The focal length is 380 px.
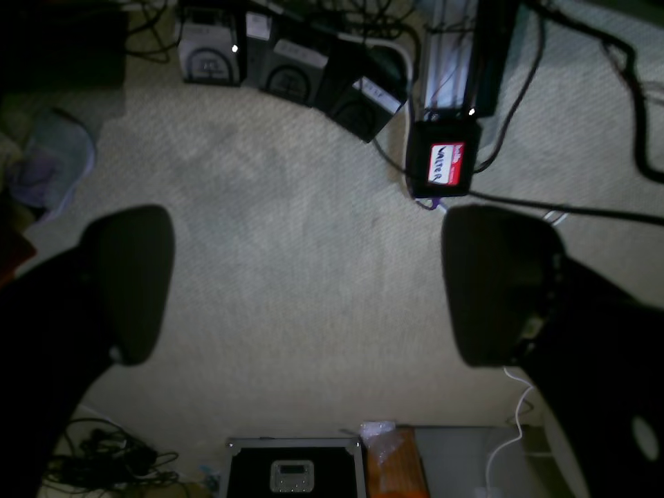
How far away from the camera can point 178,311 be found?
39.86 inches

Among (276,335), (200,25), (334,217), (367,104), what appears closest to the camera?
(200,25)

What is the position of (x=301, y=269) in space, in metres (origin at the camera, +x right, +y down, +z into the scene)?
(-0.077, 0.051, 0.928)

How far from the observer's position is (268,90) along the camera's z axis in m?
0.60

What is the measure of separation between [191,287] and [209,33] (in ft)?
2.06

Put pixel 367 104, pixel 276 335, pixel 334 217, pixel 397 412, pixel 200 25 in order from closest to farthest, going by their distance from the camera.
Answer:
pixel 200 25 < pixel 367 104 < pixel 334 217 < pixel 276 335 < pixel 397 412

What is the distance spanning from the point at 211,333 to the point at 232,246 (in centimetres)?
34.4

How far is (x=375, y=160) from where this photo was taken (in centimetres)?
75.5

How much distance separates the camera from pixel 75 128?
647mm

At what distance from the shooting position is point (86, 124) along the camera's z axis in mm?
674

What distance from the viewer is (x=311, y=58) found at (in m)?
0.57

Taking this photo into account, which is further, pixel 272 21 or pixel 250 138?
pixel 250 138

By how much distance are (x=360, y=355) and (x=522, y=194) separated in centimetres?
63.1

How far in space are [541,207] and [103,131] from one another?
90.3 cm

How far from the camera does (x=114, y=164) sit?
730 millimetres

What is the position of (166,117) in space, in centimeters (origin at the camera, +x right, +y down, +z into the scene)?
(-30.3, -24.0, 67.5)

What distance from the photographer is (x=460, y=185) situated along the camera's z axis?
2.226 ft

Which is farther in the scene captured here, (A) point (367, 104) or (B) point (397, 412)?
(B) point (397, 412)

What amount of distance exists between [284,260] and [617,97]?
73.2 centimetres

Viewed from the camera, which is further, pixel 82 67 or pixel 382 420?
pixel 382 420

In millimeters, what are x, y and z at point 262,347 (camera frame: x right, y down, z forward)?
(-211, 299, 1127)

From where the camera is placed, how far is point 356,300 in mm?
992

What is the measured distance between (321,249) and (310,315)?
0.23m
